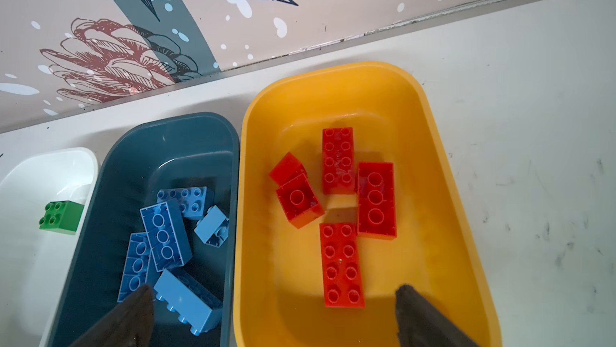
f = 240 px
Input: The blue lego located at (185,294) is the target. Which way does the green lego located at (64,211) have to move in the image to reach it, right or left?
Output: right
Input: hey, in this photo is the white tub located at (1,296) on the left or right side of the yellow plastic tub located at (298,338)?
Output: left
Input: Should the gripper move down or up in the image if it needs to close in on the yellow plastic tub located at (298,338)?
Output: down
